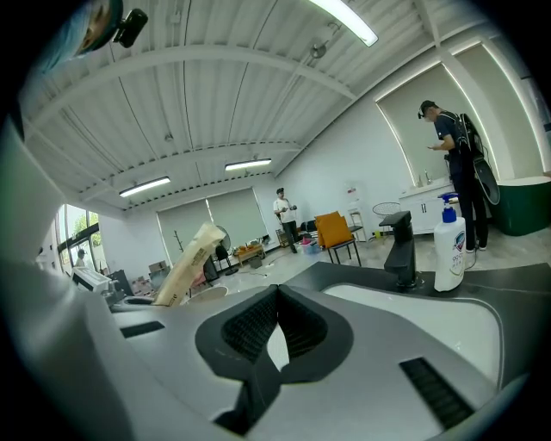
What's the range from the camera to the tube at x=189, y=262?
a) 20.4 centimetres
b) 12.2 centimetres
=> a
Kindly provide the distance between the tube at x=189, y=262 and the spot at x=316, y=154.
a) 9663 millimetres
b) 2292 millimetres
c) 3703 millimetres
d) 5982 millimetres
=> c
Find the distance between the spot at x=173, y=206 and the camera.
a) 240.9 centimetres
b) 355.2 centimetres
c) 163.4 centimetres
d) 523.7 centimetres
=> b
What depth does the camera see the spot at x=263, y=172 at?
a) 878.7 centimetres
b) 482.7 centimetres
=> b
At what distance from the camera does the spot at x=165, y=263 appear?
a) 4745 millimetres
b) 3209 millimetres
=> b
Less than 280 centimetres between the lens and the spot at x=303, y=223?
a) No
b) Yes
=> a
